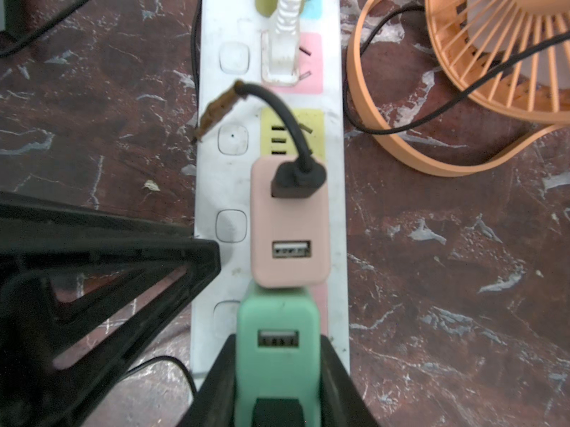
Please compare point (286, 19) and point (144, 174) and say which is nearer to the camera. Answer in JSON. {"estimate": "point (286, 19)"}
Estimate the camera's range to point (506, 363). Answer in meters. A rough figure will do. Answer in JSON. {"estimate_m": 0.16}
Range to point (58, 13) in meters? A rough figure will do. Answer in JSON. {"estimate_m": 0.15}
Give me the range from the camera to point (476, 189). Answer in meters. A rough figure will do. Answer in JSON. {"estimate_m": 0.17}
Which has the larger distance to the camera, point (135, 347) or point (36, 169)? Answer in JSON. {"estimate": "point (36, 169)"}
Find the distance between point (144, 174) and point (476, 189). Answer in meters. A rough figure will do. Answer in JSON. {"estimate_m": 0.22}
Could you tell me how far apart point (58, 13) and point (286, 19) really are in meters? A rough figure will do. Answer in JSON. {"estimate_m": 0.16}
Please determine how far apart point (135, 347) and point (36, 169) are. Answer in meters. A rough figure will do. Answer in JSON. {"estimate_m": 0.13}
